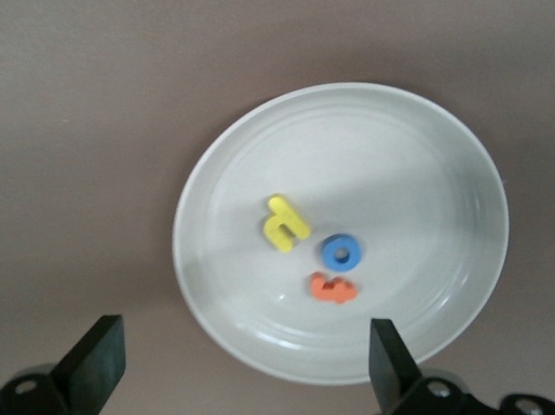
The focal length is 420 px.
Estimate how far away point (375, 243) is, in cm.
27.0
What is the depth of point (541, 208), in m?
0.27
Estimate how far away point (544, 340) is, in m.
0.30
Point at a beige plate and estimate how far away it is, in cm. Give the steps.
Position in the image: (254, 147)
Opposite edges: (180, 289), (499, 177)
Size in the image = sqrt((499 - 180)^2 + (289 - 177)^2) = 338 px
Real size: about 19.6 cm
Distance = focal length * real size / size in the image = 420 * 19.6 / 338 = 24.4 cm
